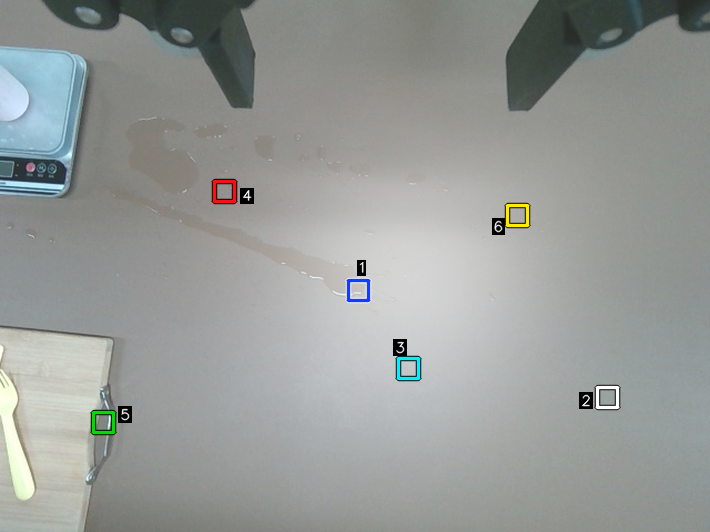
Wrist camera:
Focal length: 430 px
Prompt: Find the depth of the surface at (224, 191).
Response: 22.8 inches

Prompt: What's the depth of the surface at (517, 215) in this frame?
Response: 22.5 inches

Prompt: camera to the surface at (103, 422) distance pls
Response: 21.2 inches

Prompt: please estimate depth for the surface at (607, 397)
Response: 21.3 inches

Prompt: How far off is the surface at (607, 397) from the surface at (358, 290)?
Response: 13.5 inches

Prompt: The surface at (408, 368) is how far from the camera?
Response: 21.5 inches

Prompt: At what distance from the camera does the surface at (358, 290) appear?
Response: 22.1 inches

